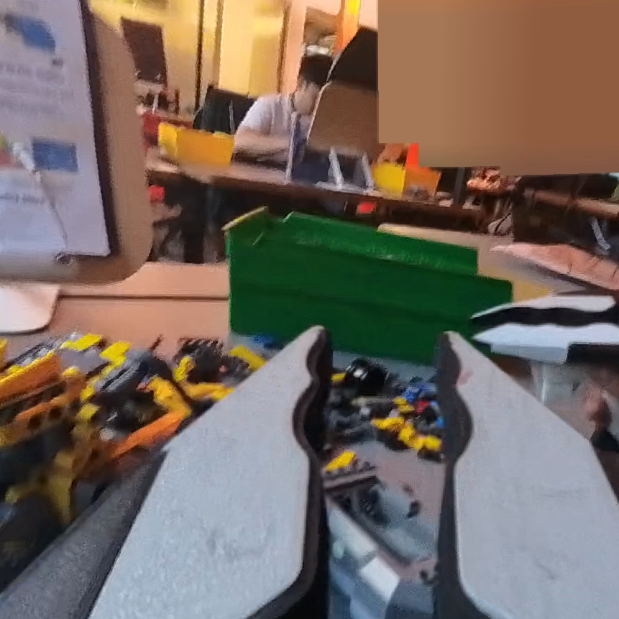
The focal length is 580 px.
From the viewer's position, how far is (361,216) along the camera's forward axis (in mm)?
2583

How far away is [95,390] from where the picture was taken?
9.43 inches

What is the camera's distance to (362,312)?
1.896ft

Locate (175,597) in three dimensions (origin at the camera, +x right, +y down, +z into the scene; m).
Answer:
(-0.016, 0.036, 0.069)

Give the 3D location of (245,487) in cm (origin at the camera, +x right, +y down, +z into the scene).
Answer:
(-0.9, 2.8, 8.6)

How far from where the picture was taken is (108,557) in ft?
0.250

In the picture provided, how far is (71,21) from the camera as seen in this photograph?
56.9 centimetres

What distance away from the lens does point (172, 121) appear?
3.831 metres

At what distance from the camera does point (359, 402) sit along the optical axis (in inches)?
17.49

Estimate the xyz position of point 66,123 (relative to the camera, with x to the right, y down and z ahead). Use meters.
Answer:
(-0.191, -0.143, 0.532)

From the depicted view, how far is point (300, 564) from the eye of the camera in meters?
0.072

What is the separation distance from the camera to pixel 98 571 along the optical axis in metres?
0.074
